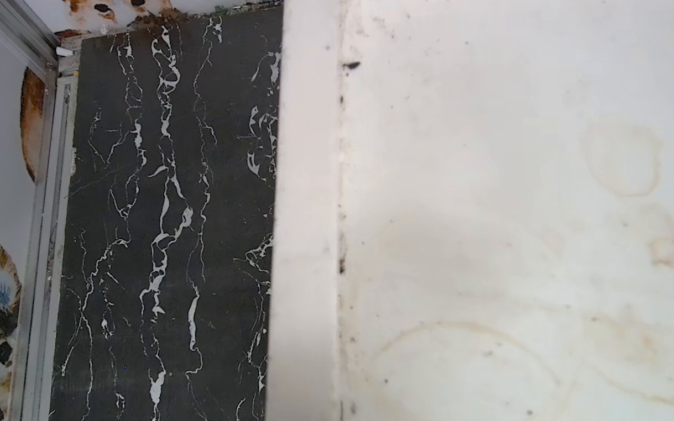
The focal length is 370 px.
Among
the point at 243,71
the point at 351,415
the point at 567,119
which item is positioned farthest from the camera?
the point at 243,71

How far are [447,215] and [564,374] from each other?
51mm

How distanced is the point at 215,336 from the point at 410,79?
0.30m

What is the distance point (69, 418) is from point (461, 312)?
39.3 centimetres

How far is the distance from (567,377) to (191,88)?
440 mm

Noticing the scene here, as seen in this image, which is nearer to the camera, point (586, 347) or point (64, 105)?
point (586, 347)

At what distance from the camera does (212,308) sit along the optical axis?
1.152 ft

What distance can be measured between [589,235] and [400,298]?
56mm

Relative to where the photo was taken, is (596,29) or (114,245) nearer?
(596,29)

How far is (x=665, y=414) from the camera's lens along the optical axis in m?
0.10

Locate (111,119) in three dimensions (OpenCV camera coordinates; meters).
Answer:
(-0.265, -0.099, 0.421)

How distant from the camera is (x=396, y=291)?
0.361 feet

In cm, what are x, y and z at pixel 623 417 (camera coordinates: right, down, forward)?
(7.4, 5.1, 10.1)

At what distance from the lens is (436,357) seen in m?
0.10

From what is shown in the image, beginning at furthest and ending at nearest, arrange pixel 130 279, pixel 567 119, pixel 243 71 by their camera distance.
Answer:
pixel 243 71
pixel 130 279
pixel 567 119

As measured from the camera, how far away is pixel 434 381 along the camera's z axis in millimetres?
104

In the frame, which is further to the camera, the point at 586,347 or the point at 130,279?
the point at 130,279

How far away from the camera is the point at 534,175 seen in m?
0.12

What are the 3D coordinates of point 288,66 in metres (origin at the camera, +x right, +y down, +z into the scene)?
(-0.014, -0.037, 0.105)

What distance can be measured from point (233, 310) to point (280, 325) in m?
0.29

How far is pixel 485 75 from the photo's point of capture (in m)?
0.13

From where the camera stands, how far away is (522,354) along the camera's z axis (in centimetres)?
10.6

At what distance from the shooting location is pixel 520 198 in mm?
118
